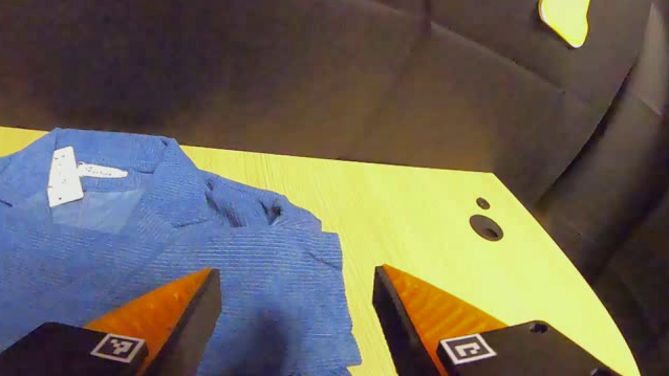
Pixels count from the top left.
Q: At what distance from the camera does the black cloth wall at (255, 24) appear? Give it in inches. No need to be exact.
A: 11 in
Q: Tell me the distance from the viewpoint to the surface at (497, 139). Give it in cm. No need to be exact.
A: 49 cm
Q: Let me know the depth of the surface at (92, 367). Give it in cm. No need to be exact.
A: 5 cm
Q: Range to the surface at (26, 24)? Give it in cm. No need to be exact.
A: 19 cm
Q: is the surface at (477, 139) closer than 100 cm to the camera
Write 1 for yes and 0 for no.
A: 1
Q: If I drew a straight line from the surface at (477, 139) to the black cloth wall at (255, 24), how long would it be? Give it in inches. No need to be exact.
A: 15 in
